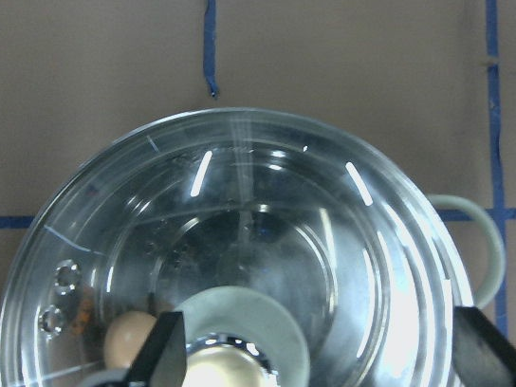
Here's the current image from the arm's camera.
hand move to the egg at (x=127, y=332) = 11.3 centimeters to the left, 6.8 centimeters down and 11.8 centimeters forward
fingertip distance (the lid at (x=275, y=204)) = 16.1 centimeters
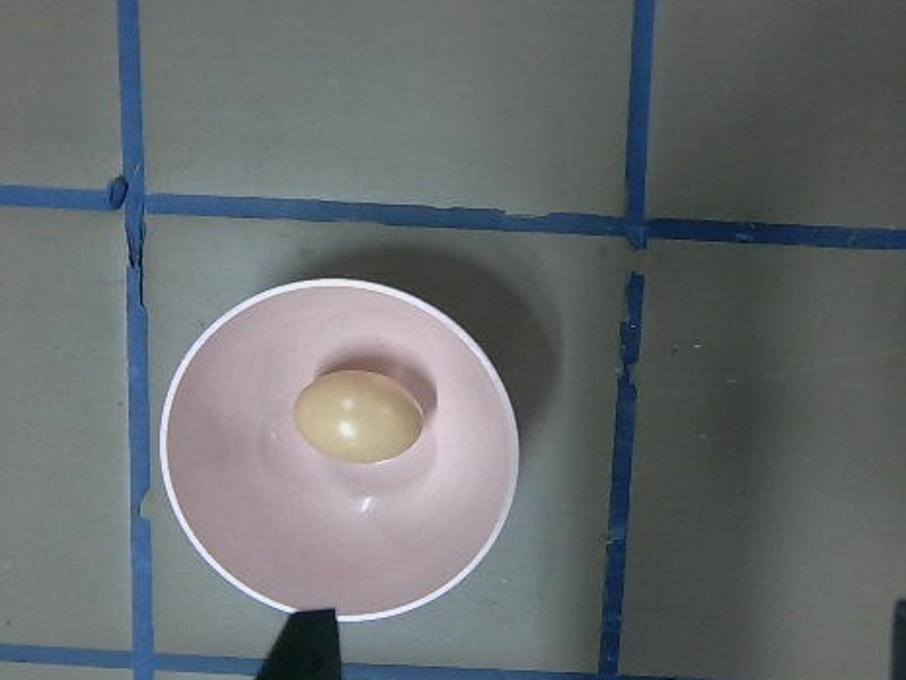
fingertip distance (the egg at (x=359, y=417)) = 26.2 centimeters
